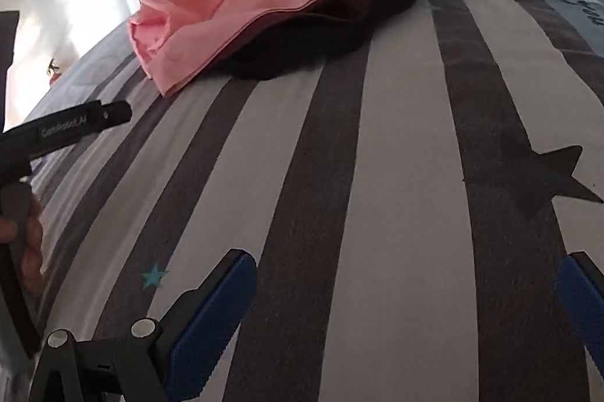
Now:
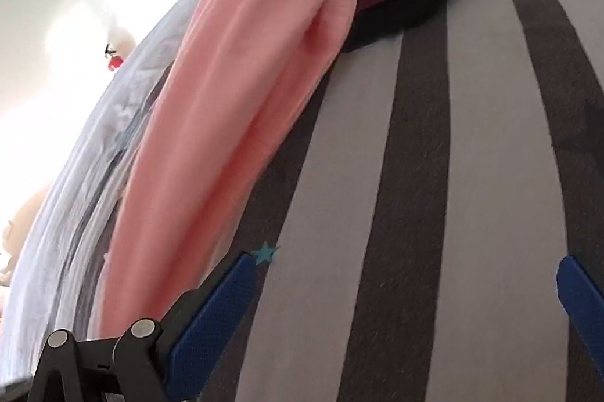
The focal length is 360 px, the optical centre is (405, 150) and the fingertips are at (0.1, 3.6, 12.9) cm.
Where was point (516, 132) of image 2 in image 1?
[425, 163]
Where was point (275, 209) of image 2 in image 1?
[170, 233]
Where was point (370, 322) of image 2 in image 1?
[251, 362]
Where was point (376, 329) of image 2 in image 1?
[257, 369]
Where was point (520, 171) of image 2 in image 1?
[427, 202]
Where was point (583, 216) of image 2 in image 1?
[495, 250]
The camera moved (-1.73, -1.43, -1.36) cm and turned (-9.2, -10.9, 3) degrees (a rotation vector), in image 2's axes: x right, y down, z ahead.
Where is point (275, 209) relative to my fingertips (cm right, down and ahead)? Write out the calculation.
Match in image 1: (170, 233)
Lens distortion: too large to triangulate
Estimated depth ≈ 21.2 cm
Right of the camera ≈ -8.1 cm
Down from the camera ≈ 3.7 cm
From the fingertips = (right, down, depth) − fingertips = (-8.1, 3.7, 21.2) − (0.1, 3.6, 12.9) = (-8.2, 0.1, 8.3) cm
Would closing now pinch that exact spot? no
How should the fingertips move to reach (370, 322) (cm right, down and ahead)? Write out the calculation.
Match in image 1: (251, 362)
Lens distortion: too large to triangulate
Estimated depth ≈ 15.5 cm
Right of the camera ≈ -1.6 cm
Down from the camera ≈ 8.1 cm
From the fingertips = (right, down, depth) − fingertips = (-1.6, 8.1, 15.5) − (0.1, 3.6, 12.9) = (-1.7, 4.5, 2.6) cm
Would closing now pinch that exact spot? no
